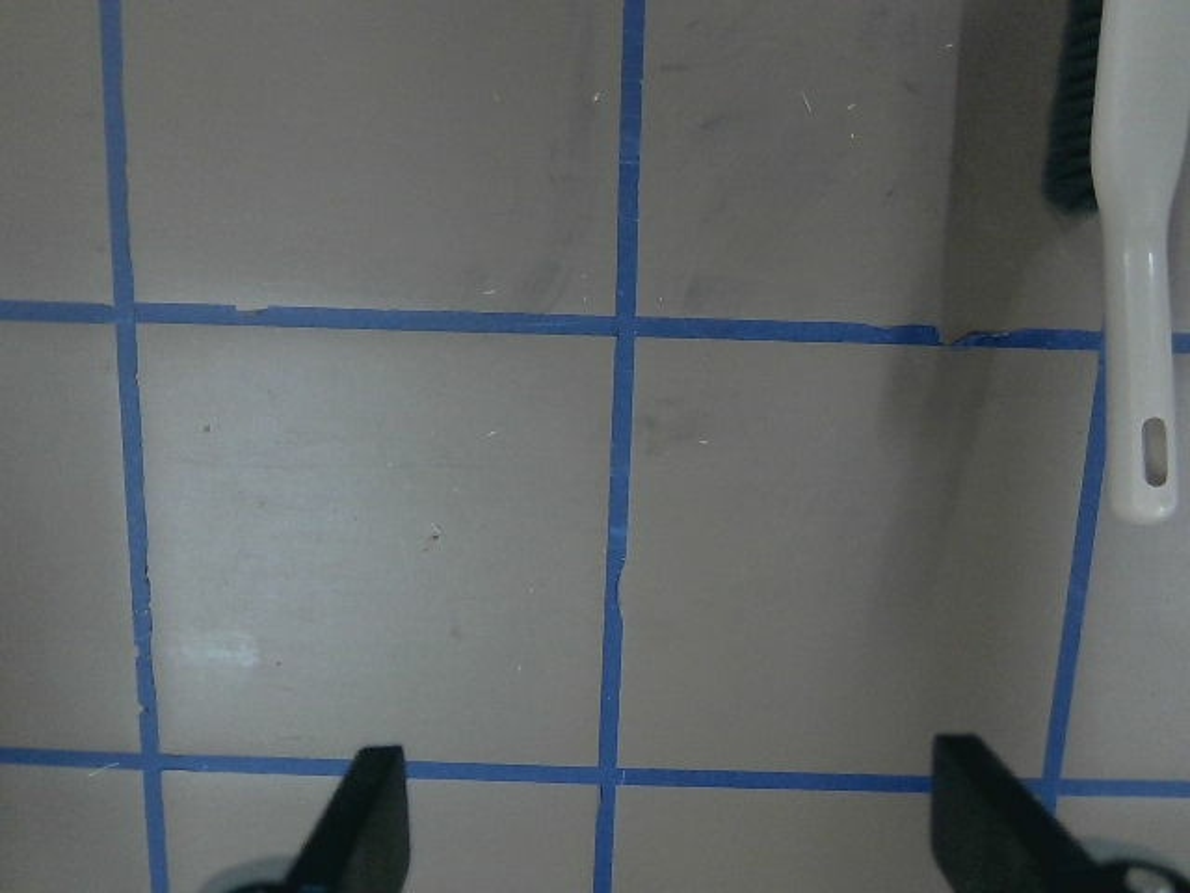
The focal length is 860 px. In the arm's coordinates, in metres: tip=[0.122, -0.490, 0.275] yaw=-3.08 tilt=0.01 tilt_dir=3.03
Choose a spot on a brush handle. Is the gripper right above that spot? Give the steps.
Brush handle: pixel (1142, 75)
Spot straight below the gripper: (624, 506)
Error right in the picture ≈ 0.213 m
Error up in the picture ≈ 0.182 m
Picture right, in the arm's axes = (cos(yaw), sin(yaw)) = (cos(-3.08), sin(-3.08)) = (-0.998, -0.062)
Picture up, in the arm's axes = (-sin(yaw), cos(yaw)) = (0.062, -0.998)
Move = error right × picture right + error up × picture up = 0.213 × (-0.998, -0.062) + 0.182 × (0.062, -0.998) = (-0.201, -0.195) m
New position = tip + move = (0.122, -0.490) + (-0.201, -0.195) = (-0.079, -0.685) m
Distance to move = √((-0.201)² + (-0.195)²) = 0.280 m
Lined up (within 0.02 m)? 0.280 ≥ 0.02, so no
